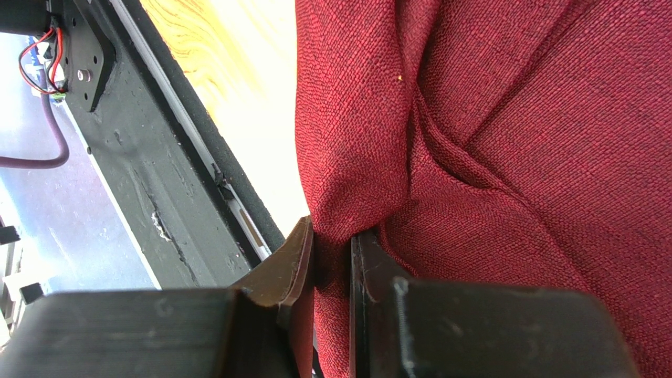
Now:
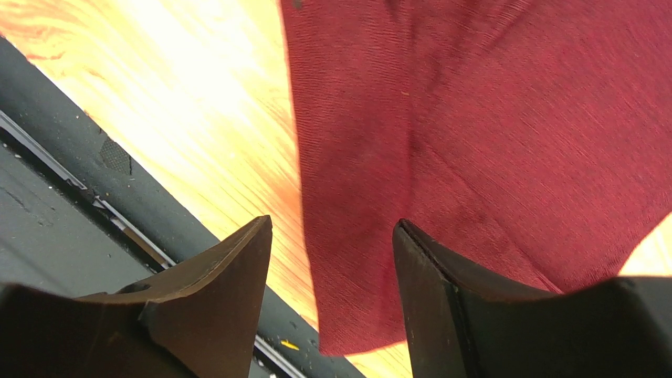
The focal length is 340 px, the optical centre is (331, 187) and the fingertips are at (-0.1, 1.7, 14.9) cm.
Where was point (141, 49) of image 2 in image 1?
[234, 57]
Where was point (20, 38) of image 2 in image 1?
[181, 59]
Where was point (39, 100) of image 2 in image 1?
[191, 104]
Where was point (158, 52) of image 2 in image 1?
[243, 58]
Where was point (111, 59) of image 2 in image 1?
[219, 68]
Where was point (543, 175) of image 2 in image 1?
out of view
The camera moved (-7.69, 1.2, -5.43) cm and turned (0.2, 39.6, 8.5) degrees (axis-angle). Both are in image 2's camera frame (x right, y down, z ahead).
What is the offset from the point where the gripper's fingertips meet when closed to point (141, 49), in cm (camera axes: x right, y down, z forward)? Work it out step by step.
Match in image 1: (234, 57)
Lens distortion: small
With the camera's turn undone = (234, 57) rotated by (-0.2, -39.6, -8.5) degrees = (-206, 16)
Shift in x = -206 - 141 = -347 px
Pixels from centre = -206 - 331 = -537 px
Depth = (focal length · move right - pixels from centre · move ahead) / shift = (340 · (-7.69) - (-537) · (-5.43)) / (-347) = (-2614.6 - 2915.91) / (-347) = -5530.51 / (-347) = 15.9 cm
Right of the camera ≈ -9.0 cm
Down from the camera ≈ -6.6 cm
Offset = (right, down, depth) - fingertips = (-9.0, -6.6, 15.9) - (-0.1, 1.7, 14.9) = (-8.9, -8.3, 1.0) cm
If I closed now, would that point be between the fingertips? no
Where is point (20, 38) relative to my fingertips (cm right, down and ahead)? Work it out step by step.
Match in image 1: (181, 59)
Lens distortion: small
With the camera's turn undone = (181, 59) rotated by (-0.2, -39.6, -8.5) degrees = (-403, 0)
Shift in x = -403 - 20 = -423 px
Pixels from centre = -403 - 331 = -734 px
Depth = (focal length · move right - pixels from centre · move ahead) / shift = (340 · (-7.69) - (-734) · (-5.43)) / (-423) = (-2614.6 - 3985.62) / (-423) = -6600.22 / (-423) = 15.6 cm
Right of the camera = (x - centre x) · depth / focal length = (20 - 331) · 15.6 / 340 = -14.3 cm
Down from the camera = (y - centre y) · depth / focal length = (38 - 187) · 15.6 / 340 = -6.8 cm
Offset = (right, down, depth) - fingertips = (-14.3, -6.8, 15.6) - (-0.1, 1.7, 14.9) = (-14.2, -8.5, 0.7) cm
If I closed now, would that point be between the fingertips? no
